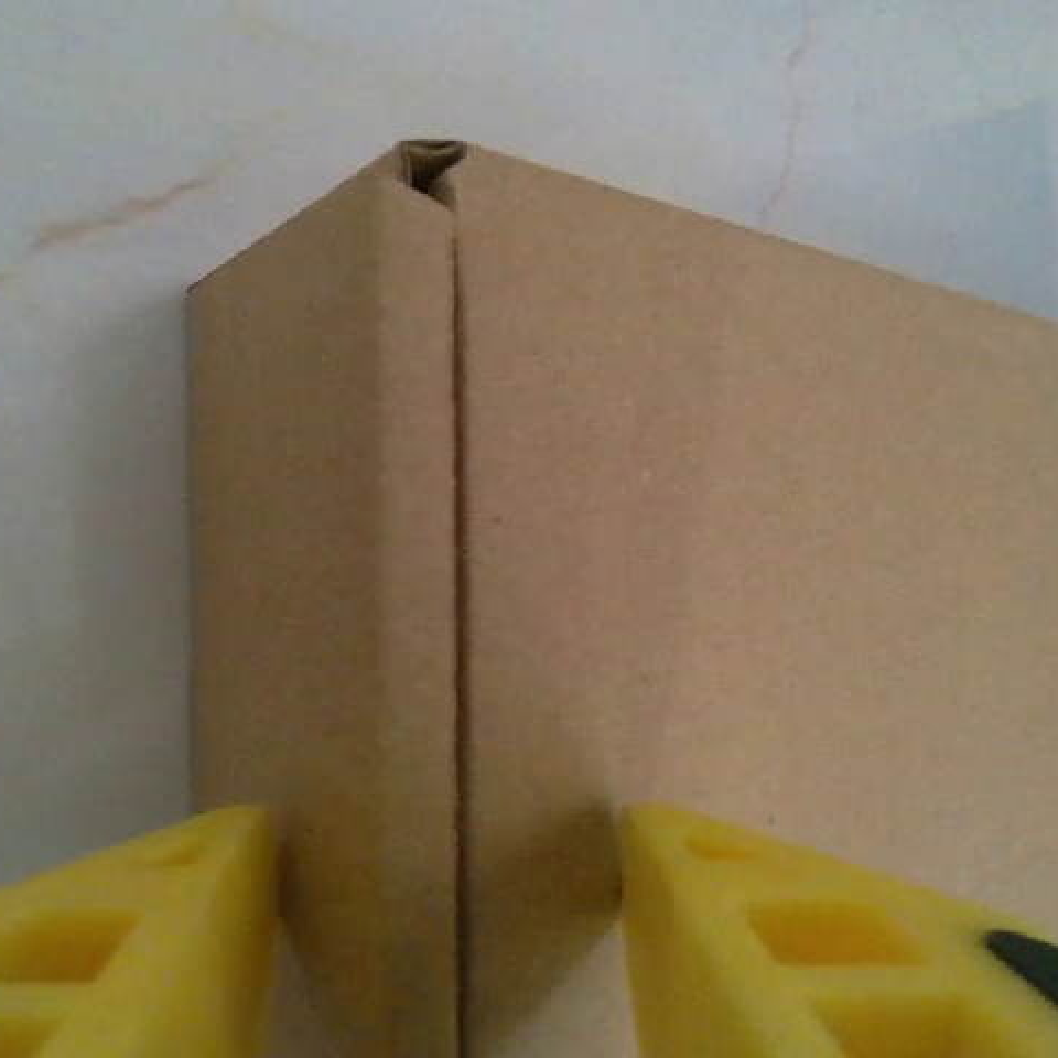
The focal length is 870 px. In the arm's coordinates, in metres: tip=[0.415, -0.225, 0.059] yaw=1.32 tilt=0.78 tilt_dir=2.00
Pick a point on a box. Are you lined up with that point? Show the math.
Box: pixel (607, 497)
Where the gripper would land if lowered straight down: (443, 850)
Offset right in the image ≈ 0.013 m
Offset up in the image ≈ 0.037 m
Image right, in the arm's axes = (cos(yaw), sin(yaw)) = (cos(1.32), sin(1.32)) = (0.248, 0.969)
Image up, in the arm's axes = (-sin(yaw), cos(yaw)) = (-0.969, 0.248)
Move = offset right · image right + offset up · image up = 0.013 · (0.248, 0.969) + 0.037 · (-0.969, 0.248) = (-0.033, 0.022) m
Goal = tip + move = (0.415, -0.225) + (-0.033, 0.022) = (0.382, -0.203) m
Length of the move = √((-0.033)² + 0.022²) = 0.040 m
Lined up (within 0.02 m)? 0.040 ≥ 0.02, so no
